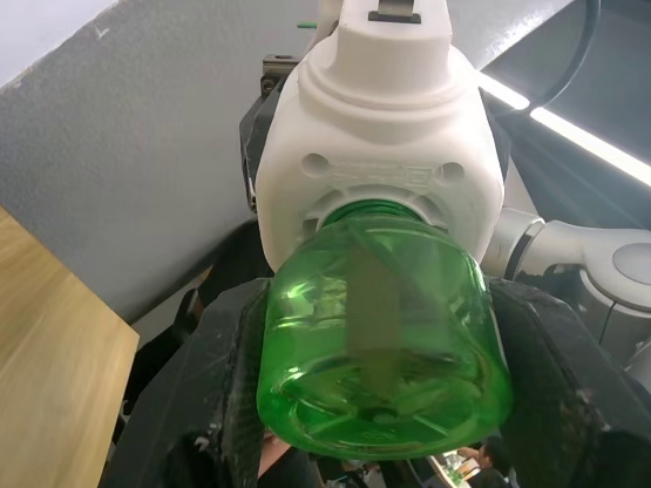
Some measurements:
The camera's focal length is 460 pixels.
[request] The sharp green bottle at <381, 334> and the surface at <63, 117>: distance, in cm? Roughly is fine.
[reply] 66
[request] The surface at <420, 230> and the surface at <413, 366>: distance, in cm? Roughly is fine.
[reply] 3
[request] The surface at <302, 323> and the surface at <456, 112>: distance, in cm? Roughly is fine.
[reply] 5
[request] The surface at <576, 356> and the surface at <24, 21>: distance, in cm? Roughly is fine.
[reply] 62
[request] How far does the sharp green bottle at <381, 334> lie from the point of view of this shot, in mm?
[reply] 67
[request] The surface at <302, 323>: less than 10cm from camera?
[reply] Yes.
